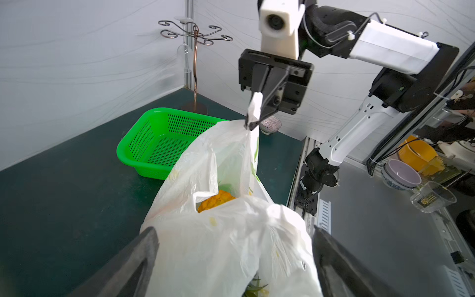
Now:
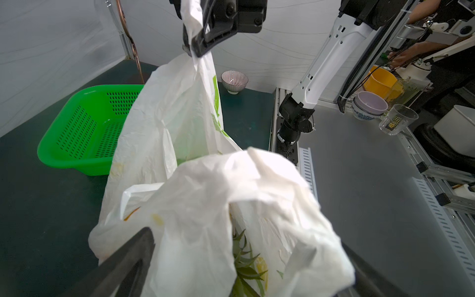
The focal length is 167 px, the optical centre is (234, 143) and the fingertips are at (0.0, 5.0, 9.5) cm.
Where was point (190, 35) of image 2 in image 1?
[249, 120]
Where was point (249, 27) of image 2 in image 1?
[287, 110]
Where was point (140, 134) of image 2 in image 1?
[196, 153]
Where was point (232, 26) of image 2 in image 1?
[276, 109]
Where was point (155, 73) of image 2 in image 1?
[219, 124]
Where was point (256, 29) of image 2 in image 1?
[292, 112]
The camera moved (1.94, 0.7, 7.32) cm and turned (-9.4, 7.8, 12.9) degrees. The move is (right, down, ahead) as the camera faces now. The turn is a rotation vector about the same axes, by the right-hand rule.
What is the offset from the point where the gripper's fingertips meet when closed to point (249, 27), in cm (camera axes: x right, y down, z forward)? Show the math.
Same point in image 1: (287, 110)
Lens distortion: small, but non-square pixels can throw off triangulation
Depth ≈ 17.2 cm
Right of the camera ≈ 1.6 cm
Down from the camera ≈ -11.3 cm
Offset = (right, down, depth) - fingertips = (1.6, -11.3, 17.2) - (0.0, 5.0, 9.5) = (1.6, -16.3, 7.7) cm
Between the fingers? no
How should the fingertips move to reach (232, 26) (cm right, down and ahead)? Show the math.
Same point in image 1: (276, 109)
Lens distortion: small, but non-square pixels can throw off triangulation
Depth ≈ 16.6 cm
Right of the camera ≈ -0.2 cm
Down from the camera ≈ -10.9 cm
Offset = (right, down, depth) - fingertips = (-0.2, -10.9, 16.6) - (0.0, 5.0, 9.5) = (-0.2, -15.9, 7.1) cm
Between the fingers? no
